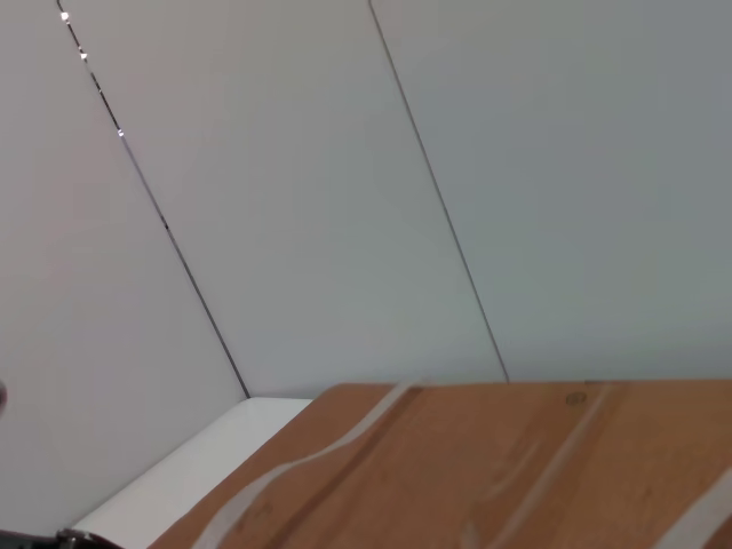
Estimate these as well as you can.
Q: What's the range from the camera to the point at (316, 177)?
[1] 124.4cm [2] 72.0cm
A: [2]
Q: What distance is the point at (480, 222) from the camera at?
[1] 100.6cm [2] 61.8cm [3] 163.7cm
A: [2]
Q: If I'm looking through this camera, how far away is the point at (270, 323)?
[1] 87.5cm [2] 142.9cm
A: [1]
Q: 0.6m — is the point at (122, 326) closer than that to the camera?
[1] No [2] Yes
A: [1]
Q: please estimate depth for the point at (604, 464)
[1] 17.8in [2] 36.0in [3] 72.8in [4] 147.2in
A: [1]
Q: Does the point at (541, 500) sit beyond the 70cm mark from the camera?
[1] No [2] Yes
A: [1]
